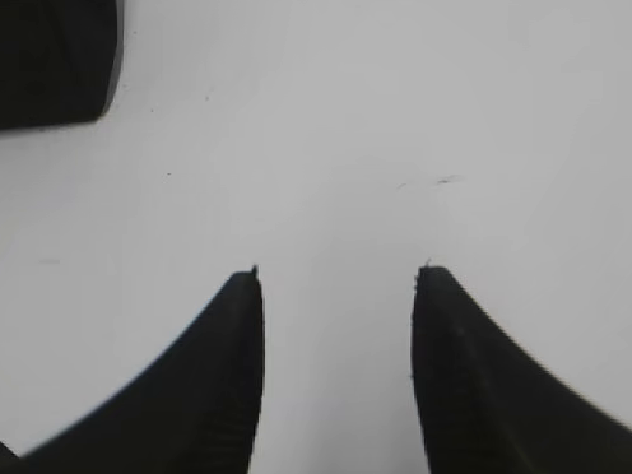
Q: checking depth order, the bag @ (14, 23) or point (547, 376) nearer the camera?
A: point (547, 376)
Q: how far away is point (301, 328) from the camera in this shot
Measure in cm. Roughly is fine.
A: 34
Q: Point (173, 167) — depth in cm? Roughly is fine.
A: 39
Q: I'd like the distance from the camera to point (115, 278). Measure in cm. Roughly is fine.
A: 36
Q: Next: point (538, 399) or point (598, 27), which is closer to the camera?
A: point (538, 399)
